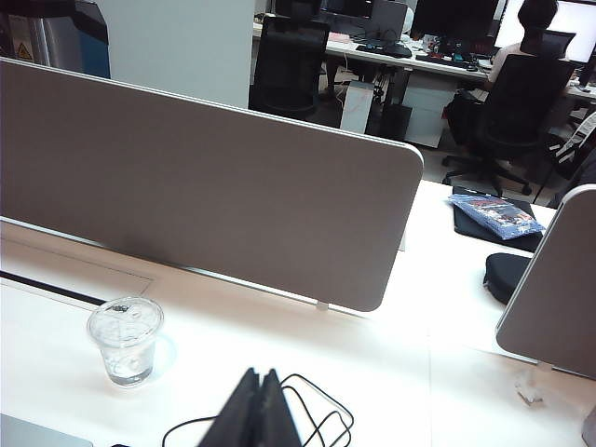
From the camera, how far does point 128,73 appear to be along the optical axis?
2.04m

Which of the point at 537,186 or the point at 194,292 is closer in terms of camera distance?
the point at 194,292

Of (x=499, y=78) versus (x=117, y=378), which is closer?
(x=117, y=378)

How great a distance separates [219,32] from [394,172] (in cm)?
186.3

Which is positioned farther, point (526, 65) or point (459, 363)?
point (526, 65)

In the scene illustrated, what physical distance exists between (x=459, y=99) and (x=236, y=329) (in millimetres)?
3137

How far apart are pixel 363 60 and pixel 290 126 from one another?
133.64 inches

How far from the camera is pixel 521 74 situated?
8.973 ft

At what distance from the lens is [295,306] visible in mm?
796

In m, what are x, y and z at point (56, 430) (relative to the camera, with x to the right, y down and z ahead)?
(-0.304, 0.257, 0.521)

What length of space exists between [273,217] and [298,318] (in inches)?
7.75

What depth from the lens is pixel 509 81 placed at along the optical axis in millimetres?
2771

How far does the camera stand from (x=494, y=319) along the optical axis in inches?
33.27

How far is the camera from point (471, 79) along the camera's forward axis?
3.38 meters

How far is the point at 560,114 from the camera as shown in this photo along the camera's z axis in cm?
337.0

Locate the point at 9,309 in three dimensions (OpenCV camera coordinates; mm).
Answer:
(-481, 144, 696)

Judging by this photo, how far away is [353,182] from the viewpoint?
0.65m
